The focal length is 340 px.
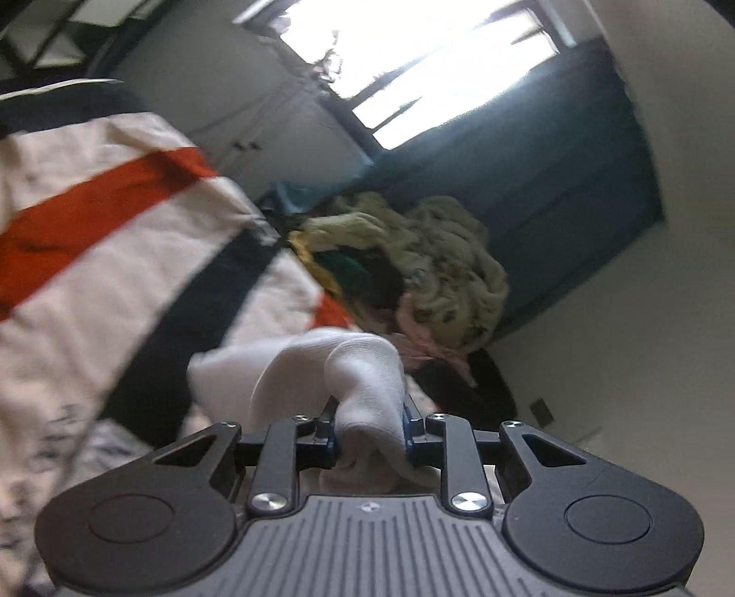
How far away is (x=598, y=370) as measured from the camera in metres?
1.577

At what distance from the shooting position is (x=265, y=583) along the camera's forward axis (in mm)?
42

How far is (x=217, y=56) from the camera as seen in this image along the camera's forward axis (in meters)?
1.146

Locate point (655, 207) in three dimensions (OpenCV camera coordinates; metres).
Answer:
(1.992, -0.806, 1.710)

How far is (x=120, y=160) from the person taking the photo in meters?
0.346

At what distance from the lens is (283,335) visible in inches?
20.96

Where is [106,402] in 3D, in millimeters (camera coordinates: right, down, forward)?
(-226, 69, 220)

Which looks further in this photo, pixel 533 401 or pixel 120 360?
pixel 533 401

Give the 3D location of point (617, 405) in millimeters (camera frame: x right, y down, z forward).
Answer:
(1229, 425, 1374)

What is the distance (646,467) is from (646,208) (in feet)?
5.592

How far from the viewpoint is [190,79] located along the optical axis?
1.169 m

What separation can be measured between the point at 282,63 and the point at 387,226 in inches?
38.90

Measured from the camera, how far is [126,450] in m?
0.213

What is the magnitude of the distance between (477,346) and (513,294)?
63.6 cm

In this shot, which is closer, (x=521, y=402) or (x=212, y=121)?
(x=212, y=121)

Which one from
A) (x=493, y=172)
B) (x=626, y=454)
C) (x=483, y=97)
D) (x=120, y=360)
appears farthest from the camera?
(x=493, y=172)

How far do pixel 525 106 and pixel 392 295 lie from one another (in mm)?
1232

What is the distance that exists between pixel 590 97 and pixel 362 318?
1.797m

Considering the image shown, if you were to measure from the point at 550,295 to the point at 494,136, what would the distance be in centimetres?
110.1

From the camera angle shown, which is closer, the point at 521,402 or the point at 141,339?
the point at 141,339

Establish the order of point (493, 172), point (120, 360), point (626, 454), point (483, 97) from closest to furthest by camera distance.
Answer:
point (120, 360)
point (626, 454)
point (483, 97)
point (493, 172)

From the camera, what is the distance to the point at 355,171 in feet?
5.176

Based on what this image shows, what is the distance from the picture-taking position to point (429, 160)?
1.522 meters
